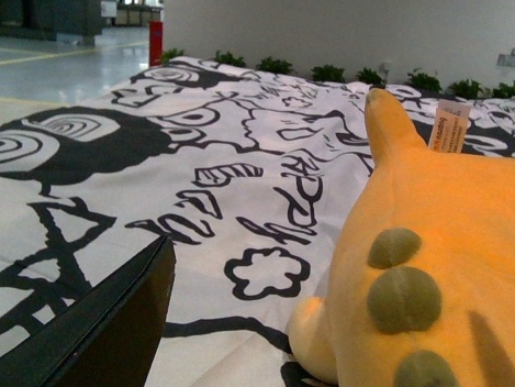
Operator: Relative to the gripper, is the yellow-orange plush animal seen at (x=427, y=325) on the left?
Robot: nope
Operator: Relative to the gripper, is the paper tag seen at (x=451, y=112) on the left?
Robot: nope
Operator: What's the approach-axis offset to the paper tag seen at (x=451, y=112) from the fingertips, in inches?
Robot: Looks like 6.9 inches.
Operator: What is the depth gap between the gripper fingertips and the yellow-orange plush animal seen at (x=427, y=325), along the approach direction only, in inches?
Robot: Looks like 0.2 inches.
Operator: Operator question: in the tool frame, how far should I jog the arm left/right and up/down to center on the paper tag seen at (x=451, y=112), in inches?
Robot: Move the gripper 3.1 inches right and 1.8 inches down.
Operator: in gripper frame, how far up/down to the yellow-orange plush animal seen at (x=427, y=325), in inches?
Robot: Go 1.3 inches down.
